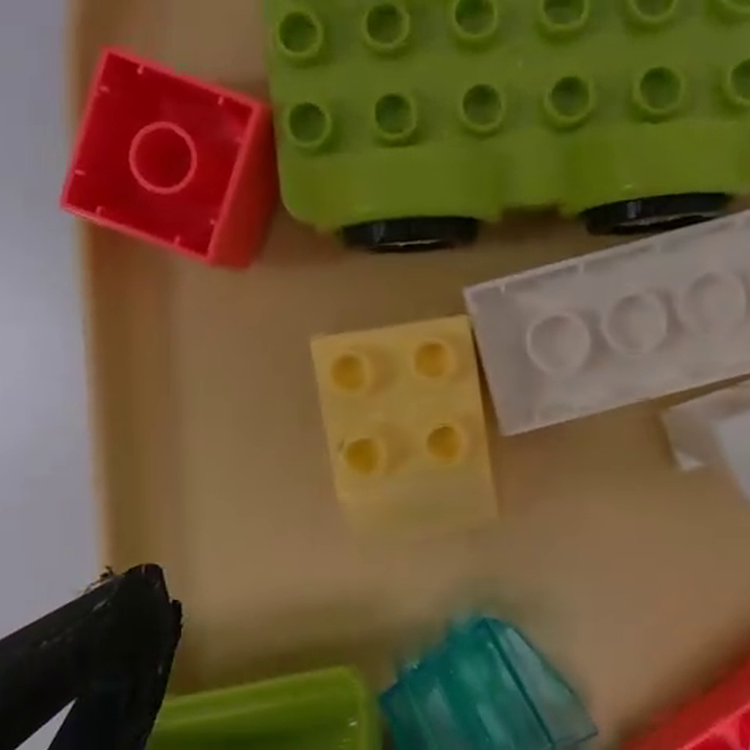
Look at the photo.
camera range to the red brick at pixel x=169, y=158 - 12.4 cm
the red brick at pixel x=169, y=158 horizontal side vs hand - Left
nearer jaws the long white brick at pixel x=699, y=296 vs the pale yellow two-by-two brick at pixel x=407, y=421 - The pale yellow two-by-two brick
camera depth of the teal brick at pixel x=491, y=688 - 14.0 cm
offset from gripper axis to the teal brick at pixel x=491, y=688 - Right: 0.6 cm / down: 5.3 cm
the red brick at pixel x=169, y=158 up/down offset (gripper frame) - Up: 5.9 cm
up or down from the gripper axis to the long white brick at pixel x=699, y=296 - Up
